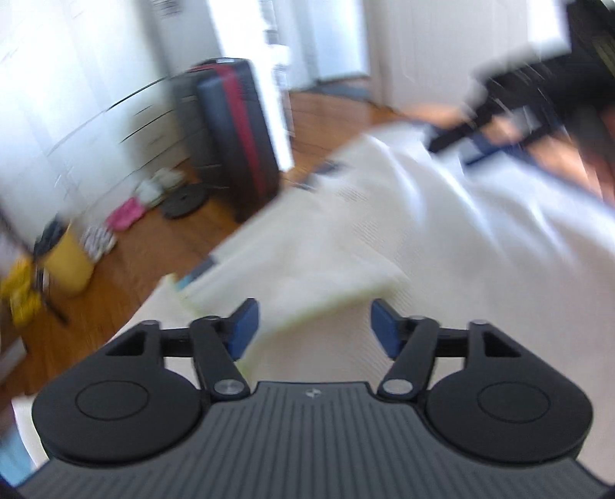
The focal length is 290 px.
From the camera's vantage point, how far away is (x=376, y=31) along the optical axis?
1.25 meters

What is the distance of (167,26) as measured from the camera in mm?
868

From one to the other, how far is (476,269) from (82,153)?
145.6 centimetres

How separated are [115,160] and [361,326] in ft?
4.68

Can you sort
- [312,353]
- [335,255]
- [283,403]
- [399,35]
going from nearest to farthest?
[283,403] → [312,353] → [335,255] → [399,35]

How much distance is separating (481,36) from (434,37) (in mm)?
243

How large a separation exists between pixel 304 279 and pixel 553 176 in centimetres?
28.0

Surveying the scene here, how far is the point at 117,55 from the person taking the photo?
35.42 inches

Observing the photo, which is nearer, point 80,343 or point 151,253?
point 80,343

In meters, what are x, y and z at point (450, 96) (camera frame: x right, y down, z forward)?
(0.696, -0.710, 1.202)

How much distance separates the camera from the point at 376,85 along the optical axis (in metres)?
1.52

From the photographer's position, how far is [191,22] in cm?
75.9

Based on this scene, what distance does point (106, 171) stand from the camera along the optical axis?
3.576 ft

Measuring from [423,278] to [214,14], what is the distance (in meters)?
0.97

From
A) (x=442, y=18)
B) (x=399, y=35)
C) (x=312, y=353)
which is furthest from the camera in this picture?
(x=399, y=35)

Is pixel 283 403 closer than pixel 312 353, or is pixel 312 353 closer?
pixel 283 403

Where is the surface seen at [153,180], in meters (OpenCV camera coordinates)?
(-0.780, -0.274, 1.234)

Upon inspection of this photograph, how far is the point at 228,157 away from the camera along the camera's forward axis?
76.1cm

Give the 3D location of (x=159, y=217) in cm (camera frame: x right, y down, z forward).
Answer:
(-66.4, -8.5, 112.2)

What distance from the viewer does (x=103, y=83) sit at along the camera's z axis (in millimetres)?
909

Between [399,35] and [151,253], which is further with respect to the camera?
[399,35]

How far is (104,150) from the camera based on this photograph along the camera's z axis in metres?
1.04

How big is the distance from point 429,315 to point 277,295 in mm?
101
